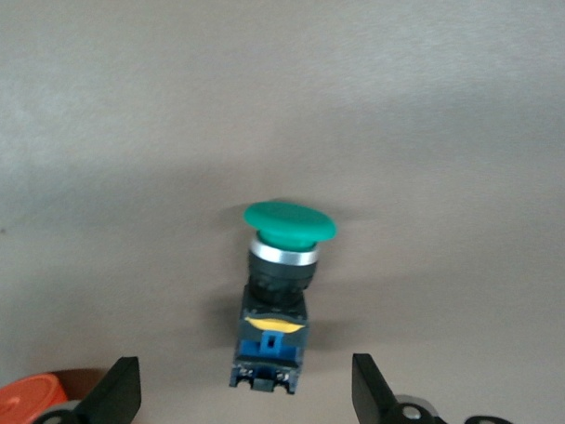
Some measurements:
Does the green-capped button lie on the left-hand or right-hand side of the gripper?
Looks like right.
in the cam frame, jaws up or down toward the green-capped button
Direction: up.
